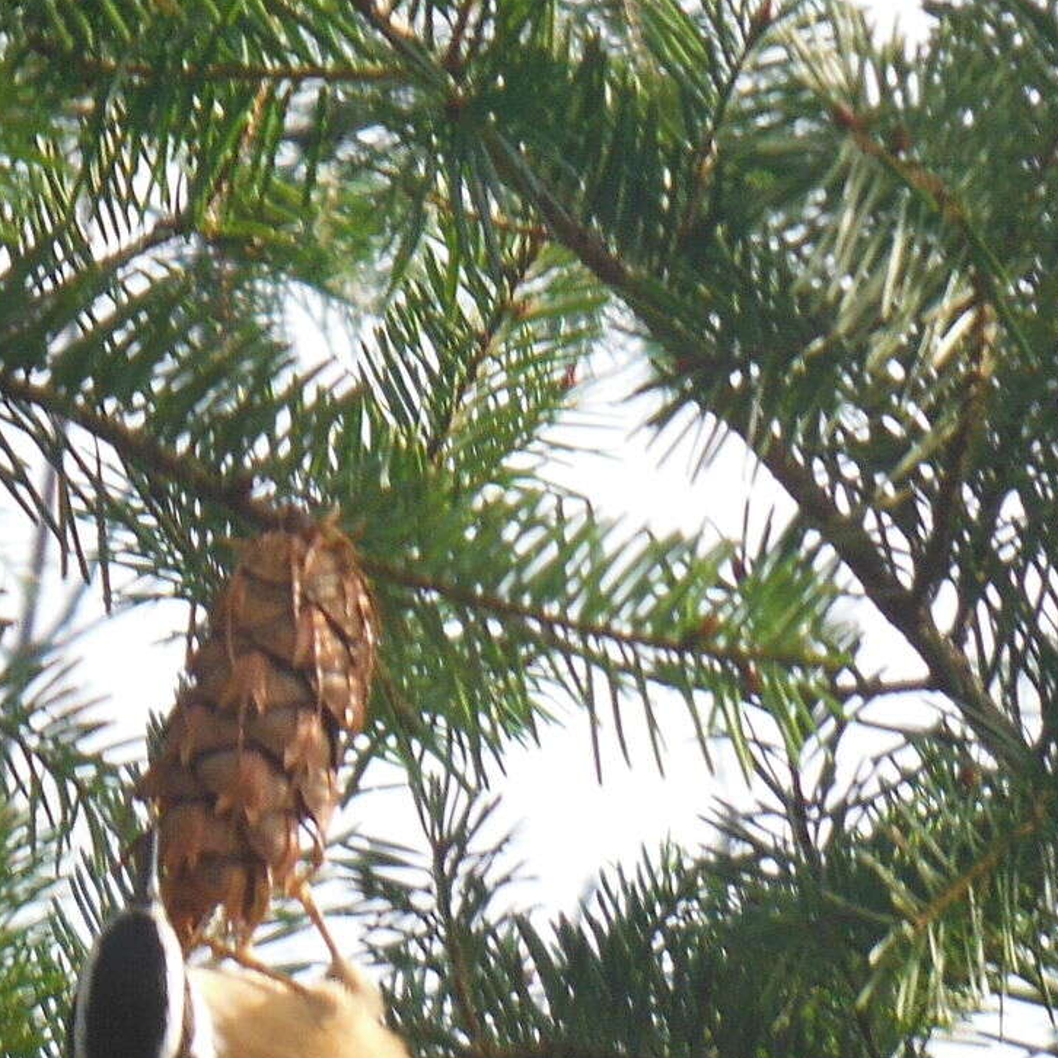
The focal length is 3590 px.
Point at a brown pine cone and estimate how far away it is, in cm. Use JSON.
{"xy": [263, 733], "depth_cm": 68.2}
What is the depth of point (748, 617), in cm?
68.7
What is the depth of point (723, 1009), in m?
0.930
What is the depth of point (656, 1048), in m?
0.934
